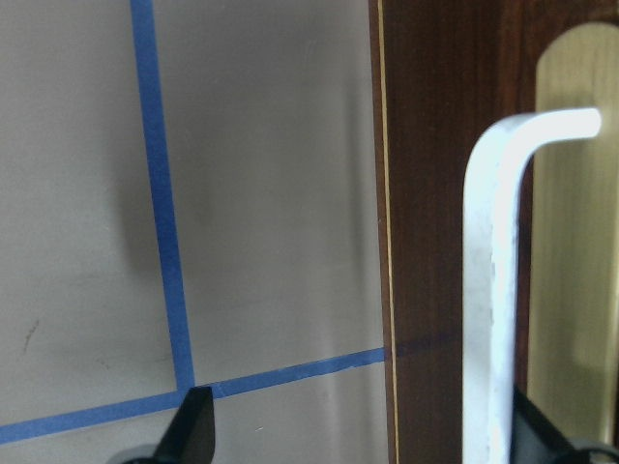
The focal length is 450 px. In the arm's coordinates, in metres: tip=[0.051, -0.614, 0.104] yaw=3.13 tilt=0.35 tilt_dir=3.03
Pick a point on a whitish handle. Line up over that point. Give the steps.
Whitish handle: pixel (501, 154)
Spot straight below the gripper: (270, 307)
Offset right in the picture: about 0.027 m
Offset up in the picture: about 0.083 m
Picture right, in the arm's axes = (cos(yaw), sin(yaw)) = (cos(3.13), sin(3.13)) = (-1.000, 0.012)
Picture up, in the arm's axes = (-sin(yaw), cos(yaw)) = (-0.012, -1.000)
Move = offset right * picture right + offset up * picture up = 0.027 * (-1.000, 0.012) + 0.083 * (-0.012, -1.000) = (-0.028, -0.083) m
New position = tip + move = (0.051, -0.614) + (-0.028, -0.083) = (0.023, -0.697) m
Length of the move = sqrt((-0.028)^2 + (-0.083)^2) = 0.088 m
Lined up to begin with (within 0.02 m)? 0.088 >= 0.02, so no
